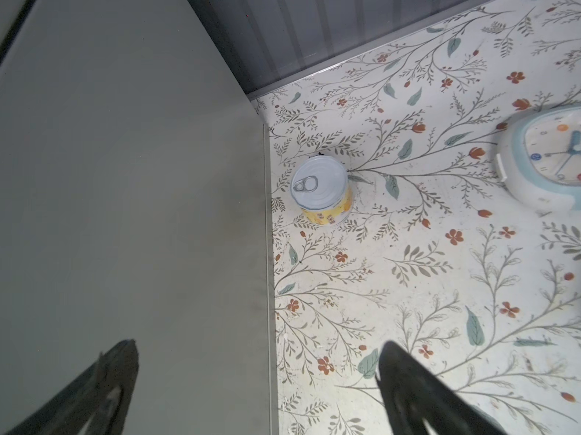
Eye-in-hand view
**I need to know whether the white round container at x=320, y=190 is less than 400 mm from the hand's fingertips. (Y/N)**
Y.

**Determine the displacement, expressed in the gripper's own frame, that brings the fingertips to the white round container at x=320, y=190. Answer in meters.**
right: 0.084, then down: 0.029, then forward: 0.234

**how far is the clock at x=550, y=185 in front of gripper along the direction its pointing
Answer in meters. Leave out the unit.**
0.158

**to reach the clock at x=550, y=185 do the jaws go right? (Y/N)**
Y.

